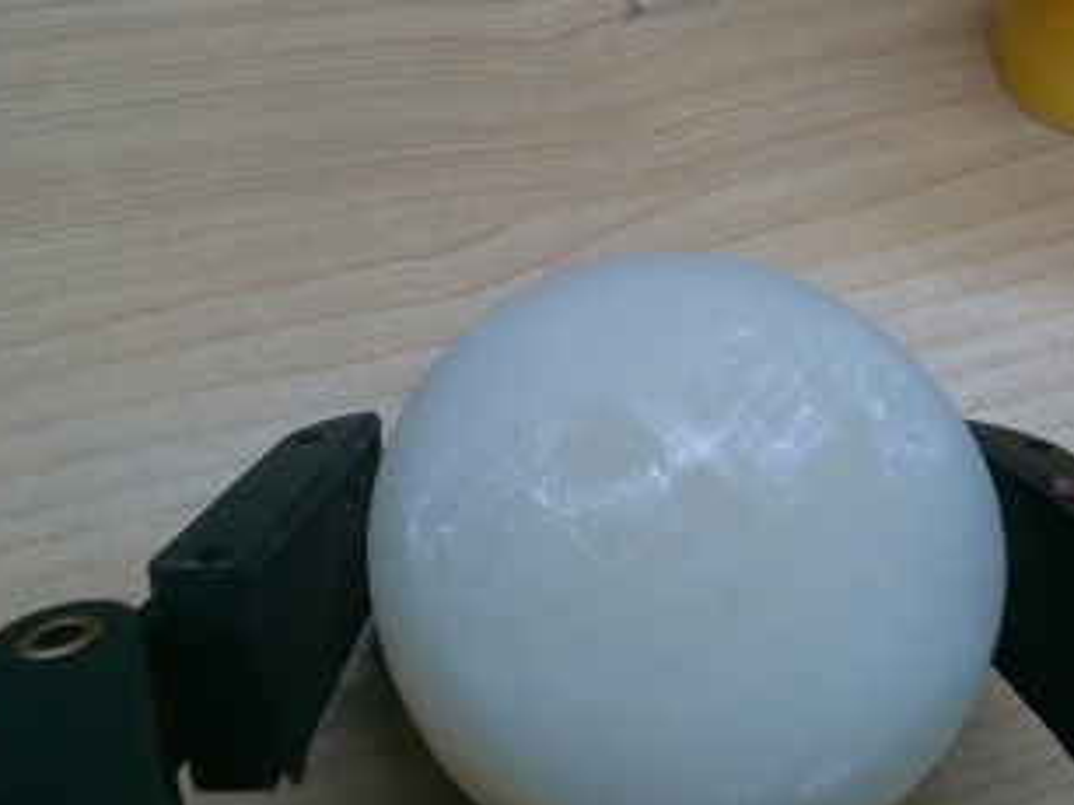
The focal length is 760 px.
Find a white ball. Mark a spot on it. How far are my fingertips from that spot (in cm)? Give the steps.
Where the fingertips would meet: pixel (649, 471), depth: about 11.4 cm
White ball: pixel (690, 568), depth: about 6.9 cm
Ahead = object depth - fingertip depth = 6.9 - 11.4 = -4.5 cm
Right of the fingertips: about 0.0 cm
Down from the fingertips: about 0.6 cm
Total distance = sqrt(ahead^2 + right^2 + down^2) = sqrt((-4.5)^2 + 0.0^2 + 0.6^2) = 4.5 cm
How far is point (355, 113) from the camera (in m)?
0.149
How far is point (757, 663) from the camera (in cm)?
6.6
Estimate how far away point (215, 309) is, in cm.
12.7
